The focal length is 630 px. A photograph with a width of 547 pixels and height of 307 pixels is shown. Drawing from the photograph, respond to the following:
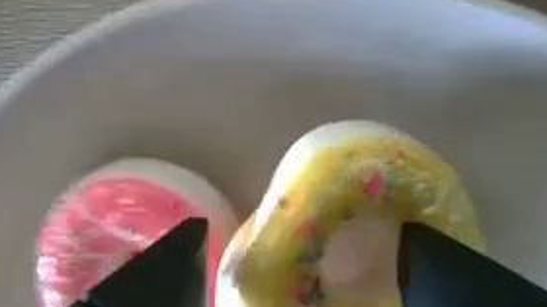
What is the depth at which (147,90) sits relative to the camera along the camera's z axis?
12.9 centimetres

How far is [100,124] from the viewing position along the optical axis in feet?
0.439

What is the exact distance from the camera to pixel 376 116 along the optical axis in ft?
0.393

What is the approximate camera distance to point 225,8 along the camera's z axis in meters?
0.116

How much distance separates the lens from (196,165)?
132 mm

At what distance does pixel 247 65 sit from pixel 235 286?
0.043 metres

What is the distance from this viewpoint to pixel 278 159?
0.419ft

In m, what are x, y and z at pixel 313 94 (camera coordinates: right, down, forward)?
(0.008, -0.011, 0.121)

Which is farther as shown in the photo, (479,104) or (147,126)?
(147,126)

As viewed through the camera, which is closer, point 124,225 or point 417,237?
point 417,237

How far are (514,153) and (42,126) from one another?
0.095 meters

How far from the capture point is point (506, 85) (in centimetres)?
10.8

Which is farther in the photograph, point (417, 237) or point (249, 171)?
point (249, 171)

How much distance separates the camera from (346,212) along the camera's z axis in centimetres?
10.2

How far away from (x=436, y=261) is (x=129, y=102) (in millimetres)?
71

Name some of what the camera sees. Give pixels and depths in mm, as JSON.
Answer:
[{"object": "pink mini donut", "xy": [118, 233], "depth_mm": 125}, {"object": "yellow mini donut", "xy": [348, 276], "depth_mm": 105}]

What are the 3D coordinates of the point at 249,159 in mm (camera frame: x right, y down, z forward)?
(-5, 1, 129)

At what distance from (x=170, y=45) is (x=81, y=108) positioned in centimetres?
2.5
